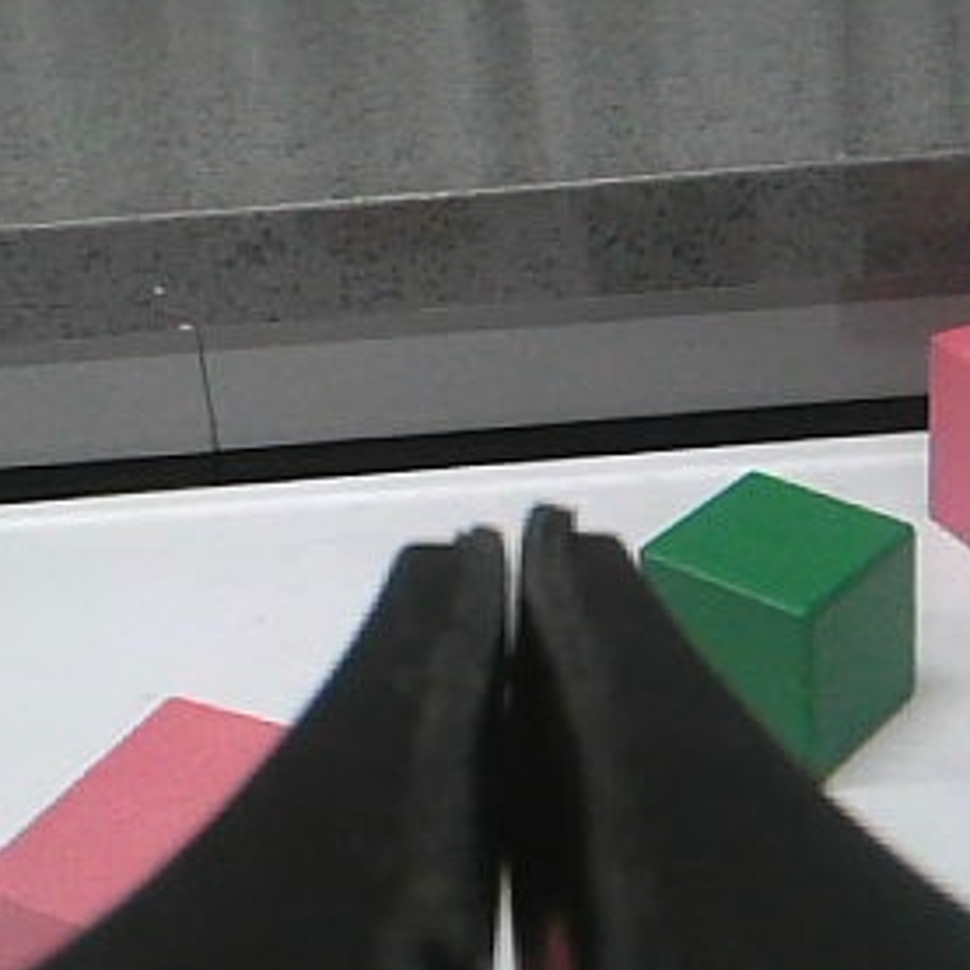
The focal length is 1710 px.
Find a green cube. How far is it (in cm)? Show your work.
Position in the image: (789, 583)
Edge pixels: (716, 499), (905, 697)
Size in pixels = sqrt((905 - 716)**2 + (697 - 499)**2) = 274 px
Real size ~ 6.6 cm
Distance from the camera = focal length * real size / size in pixels = 1710 * 6.6 / 274 = 41.2 cm
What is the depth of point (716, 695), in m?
0.10
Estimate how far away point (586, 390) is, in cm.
56.8
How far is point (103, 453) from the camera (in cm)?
57.4
